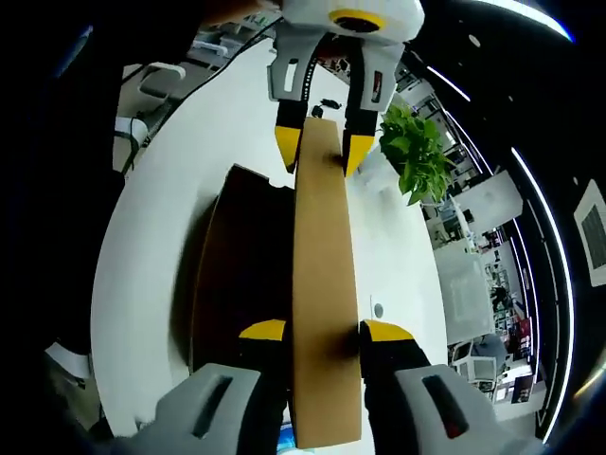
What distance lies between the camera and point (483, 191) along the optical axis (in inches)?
150.74

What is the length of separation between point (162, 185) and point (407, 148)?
0.612 metres

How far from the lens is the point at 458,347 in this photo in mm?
1678

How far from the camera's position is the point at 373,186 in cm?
70.6

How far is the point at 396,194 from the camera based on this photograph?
86.6cm

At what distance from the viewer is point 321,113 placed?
27.80 inches

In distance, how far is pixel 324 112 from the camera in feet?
2.483

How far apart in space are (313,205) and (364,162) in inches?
24.37

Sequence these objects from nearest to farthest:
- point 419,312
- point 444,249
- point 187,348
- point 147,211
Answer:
point 187,348 < point 147,211 < point 419,312 < point 444,249

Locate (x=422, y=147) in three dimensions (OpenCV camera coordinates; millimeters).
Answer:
(323, -256, 514)

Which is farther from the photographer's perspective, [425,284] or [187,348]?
[425,284]

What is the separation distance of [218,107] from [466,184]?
5.878 m

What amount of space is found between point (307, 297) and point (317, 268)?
2.0cm

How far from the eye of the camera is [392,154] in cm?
57.0

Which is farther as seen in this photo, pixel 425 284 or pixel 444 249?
pixel 444 249

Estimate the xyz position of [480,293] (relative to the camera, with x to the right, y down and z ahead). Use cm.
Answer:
(84.0, 32.2, 73.4)

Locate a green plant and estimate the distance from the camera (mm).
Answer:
[418,151], 522 mm

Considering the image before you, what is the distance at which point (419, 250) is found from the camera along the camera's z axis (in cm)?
81.0
